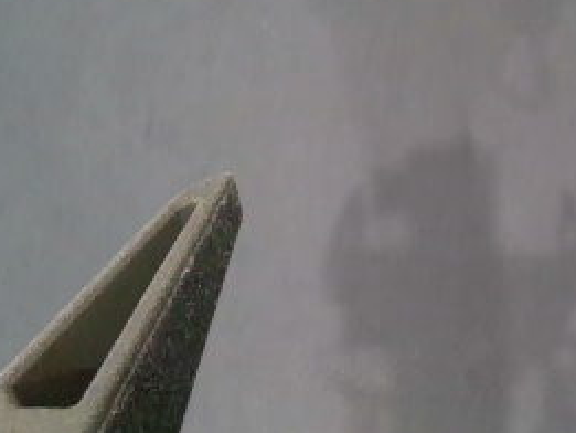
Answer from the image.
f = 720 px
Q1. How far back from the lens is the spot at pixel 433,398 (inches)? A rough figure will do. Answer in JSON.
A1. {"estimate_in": 14}

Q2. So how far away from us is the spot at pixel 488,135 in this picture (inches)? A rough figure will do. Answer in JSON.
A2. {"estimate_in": 13}

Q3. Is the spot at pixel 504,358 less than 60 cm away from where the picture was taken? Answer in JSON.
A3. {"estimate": true}

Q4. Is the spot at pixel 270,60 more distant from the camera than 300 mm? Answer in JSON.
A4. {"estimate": true}

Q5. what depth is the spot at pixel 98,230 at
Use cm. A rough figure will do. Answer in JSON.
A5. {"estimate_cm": 39}

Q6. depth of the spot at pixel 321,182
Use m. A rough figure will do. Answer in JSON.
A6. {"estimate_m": 0.36}

